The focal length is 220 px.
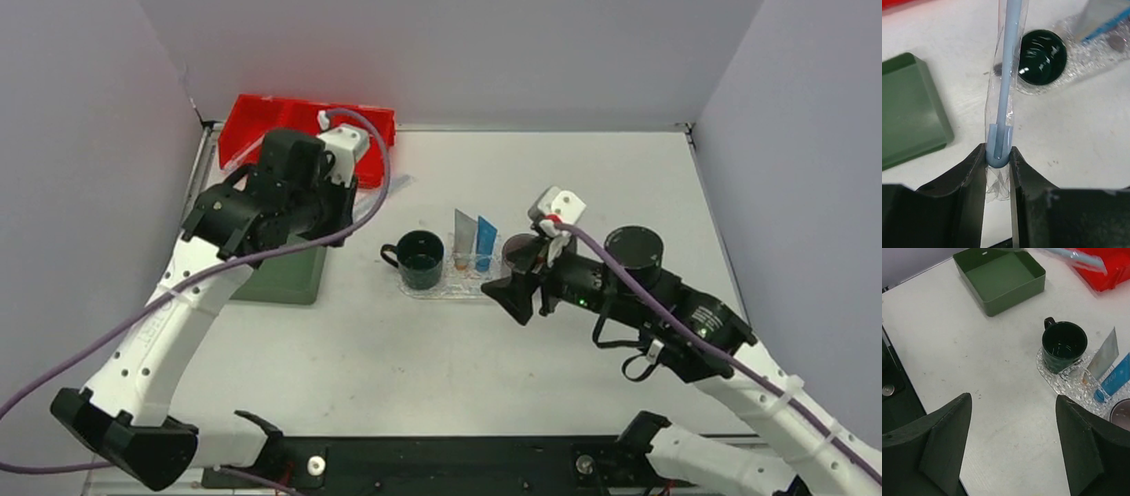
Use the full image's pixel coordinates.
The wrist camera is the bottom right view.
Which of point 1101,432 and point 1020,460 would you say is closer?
point 1101,432

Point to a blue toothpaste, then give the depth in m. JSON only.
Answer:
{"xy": [1115, 378], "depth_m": 0.343}

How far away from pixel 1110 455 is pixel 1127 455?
1.1cm

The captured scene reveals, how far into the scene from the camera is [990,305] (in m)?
0.53

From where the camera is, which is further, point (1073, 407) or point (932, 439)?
point (1073, 407)

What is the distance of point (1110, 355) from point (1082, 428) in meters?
0.27

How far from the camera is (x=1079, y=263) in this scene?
1.027 ft

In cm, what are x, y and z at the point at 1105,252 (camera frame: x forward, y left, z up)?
(59.4, -28.3, 33.9)

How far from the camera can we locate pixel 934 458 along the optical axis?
0.281 feet

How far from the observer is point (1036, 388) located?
1.570 ft

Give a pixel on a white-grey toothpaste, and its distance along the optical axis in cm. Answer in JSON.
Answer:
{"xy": [1103, 353], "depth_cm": 34.4}

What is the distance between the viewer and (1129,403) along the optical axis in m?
0.37

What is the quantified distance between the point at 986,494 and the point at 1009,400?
0.616ft

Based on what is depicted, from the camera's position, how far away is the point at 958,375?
51.4cm

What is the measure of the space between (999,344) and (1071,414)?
0.44 m

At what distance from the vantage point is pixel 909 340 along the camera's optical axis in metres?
0.57

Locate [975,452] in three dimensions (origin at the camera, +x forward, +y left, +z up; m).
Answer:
(0.437, 0.060, -0.163)

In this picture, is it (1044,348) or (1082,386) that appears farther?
(1082,386)

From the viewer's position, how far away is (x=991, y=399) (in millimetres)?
481
